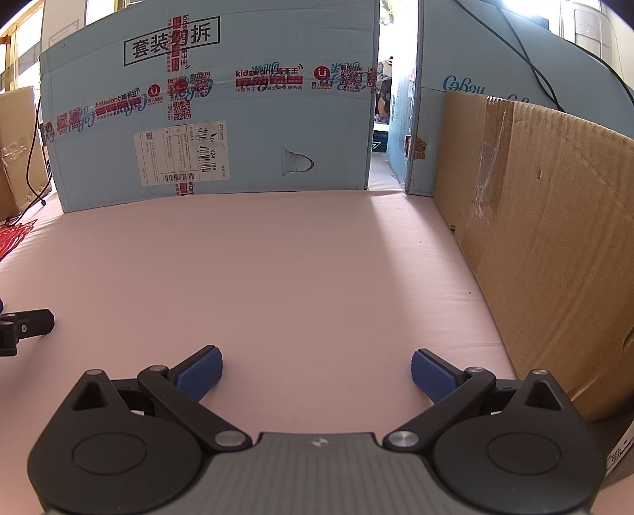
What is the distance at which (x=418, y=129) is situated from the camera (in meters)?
0.301

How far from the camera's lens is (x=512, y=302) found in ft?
0.504

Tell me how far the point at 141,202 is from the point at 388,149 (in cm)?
38.9

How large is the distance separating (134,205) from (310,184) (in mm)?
236

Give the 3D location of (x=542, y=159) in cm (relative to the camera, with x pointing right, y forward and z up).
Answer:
(12.0, 11.4, 6.5)

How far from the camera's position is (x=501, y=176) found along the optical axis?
0.539 feet

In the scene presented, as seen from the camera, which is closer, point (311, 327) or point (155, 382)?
point (155, 382)

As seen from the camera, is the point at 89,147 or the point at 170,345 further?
the point at 89,147

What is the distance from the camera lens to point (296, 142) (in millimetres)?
313

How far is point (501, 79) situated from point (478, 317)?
11.57 inches

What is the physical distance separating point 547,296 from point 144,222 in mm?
367

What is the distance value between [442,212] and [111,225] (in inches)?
15.32

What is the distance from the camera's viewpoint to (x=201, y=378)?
10.9cm

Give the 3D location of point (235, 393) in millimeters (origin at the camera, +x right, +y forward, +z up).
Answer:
(-42, 138, -57)

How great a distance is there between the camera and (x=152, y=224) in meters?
0.285

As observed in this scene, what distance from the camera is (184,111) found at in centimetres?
28.0

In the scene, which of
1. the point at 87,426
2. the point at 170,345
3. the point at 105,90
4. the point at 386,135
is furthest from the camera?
the point at 386,135

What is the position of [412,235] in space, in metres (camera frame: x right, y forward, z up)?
(0.090, 0.270, 0.044)

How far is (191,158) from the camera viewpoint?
31.6cm

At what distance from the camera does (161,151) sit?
306 mm

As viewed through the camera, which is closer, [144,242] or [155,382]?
[155,382]

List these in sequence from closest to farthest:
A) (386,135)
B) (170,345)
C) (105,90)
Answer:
(170,345) → (105,90) → (386,135)

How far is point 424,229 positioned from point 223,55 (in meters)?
0.291
